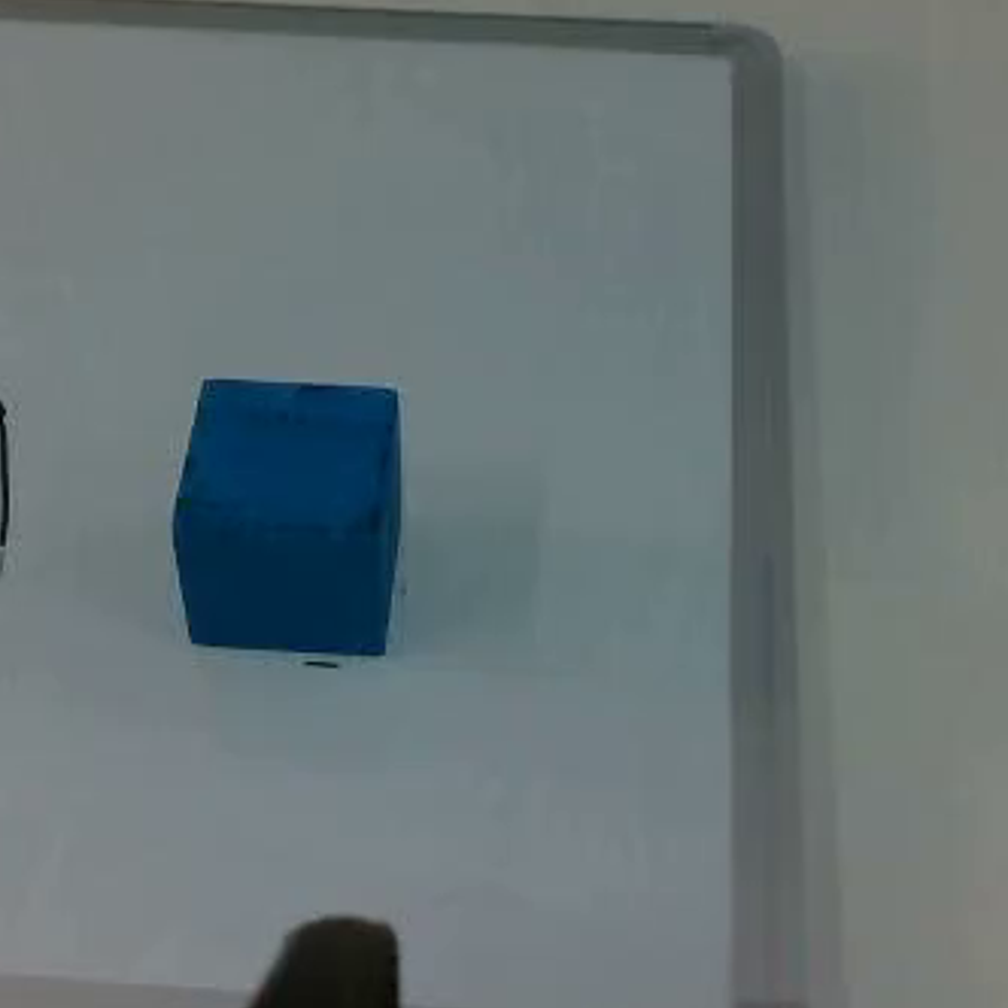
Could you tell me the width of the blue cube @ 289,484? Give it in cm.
5.4 cm
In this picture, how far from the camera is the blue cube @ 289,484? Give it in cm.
43.7 cm
